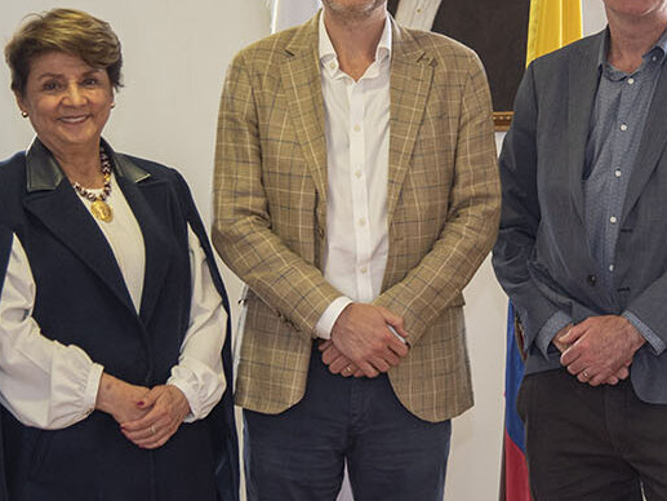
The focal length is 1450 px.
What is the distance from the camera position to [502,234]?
10.2 ft

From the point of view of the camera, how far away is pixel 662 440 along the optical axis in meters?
2.79

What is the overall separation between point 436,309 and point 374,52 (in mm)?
565

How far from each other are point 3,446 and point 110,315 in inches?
12.4

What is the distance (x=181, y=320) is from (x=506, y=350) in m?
1.69

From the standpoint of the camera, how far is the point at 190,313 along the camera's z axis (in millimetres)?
2983

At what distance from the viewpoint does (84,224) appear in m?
2.83

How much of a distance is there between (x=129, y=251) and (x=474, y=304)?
1947mm

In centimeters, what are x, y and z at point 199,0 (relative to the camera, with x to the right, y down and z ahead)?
(-43, -80, 464)

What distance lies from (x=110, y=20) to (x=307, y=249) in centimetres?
197

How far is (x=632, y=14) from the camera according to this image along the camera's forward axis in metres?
2.87

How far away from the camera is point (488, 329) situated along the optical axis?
4642 millimetres

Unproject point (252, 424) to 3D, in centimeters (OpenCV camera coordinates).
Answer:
(-16, 35, 298)

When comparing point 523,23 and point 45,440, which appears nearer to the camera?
point 45,440

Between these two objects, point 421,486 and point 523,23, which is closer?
point 421,486

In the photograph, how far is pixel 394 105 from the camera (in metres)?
2.97

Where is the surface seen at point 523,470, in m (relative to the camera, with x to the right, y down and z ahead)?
(0.50, 0.57, 3.80)

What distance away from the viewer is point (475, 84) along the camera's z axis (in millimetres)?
3040

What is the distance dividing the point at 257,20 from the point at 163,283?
1.93 meters

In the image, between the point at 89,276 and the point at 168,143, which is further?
the point at 168,143

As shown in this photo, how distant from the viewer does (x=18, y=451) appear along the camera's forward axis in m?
2.84
